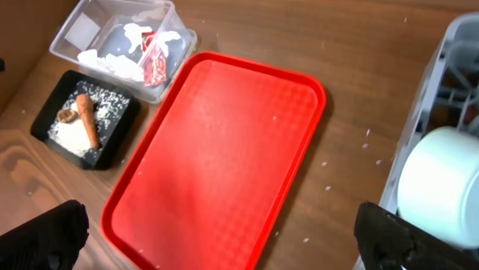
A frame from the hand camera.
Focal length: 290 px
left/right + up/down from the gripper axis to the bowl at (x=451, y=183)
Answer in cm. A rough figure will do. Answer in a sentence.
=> The alignment correction needed for the bowl at (x=451, y=183) in the gripper's own frame is 20 cm to the right and 9 cm down.
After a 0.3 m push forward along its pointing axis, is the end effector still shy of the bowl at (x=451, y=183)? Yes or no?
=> No
